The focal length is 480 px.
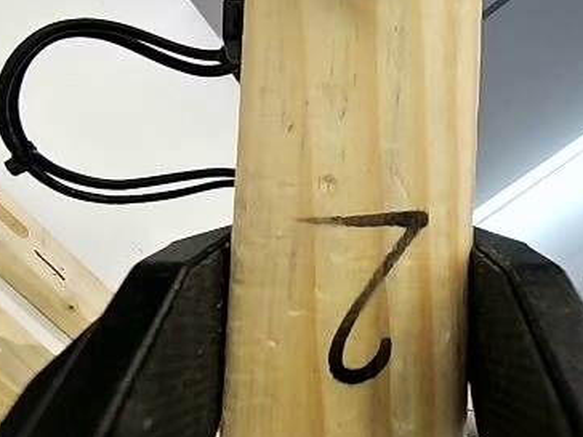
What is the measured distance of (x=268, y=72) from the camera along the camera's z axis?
8.3 cm

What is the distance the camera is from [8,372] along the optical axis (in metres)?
0.264

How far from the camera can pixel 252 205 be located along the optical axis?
3.26 inches

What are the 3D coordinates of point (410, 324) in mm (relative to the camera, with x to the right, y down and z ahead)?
(20, 17, 78)

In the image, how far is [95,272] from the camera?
39.3cm

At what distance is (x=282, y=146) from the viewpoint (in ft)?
0.270

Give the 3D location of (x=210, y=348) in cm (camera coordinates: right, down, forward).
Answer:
(-1.2, 2.0, 8.0)

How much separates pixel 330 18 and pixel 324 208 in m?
0.033

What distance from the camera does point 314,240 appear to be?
3.18 inches

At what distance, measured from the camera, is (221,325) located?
0.277 feet

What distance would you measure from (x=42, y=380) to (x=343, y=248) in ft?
0.143

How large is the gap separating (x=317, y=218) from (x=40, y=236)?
31.0cm

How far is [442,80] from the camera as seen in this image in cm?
7.9

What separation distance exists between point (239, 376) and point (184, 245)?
24 mm

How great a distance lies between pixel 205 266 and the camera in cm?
8.0

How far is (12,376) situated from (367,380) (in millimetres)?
242

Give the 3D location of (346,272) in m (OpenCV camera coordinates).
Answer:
(0.009, 0.009, 0.080)

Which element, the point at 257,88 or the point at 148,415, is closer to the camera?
the point at 148,415

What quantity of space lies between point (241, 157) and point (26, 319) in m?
0.277
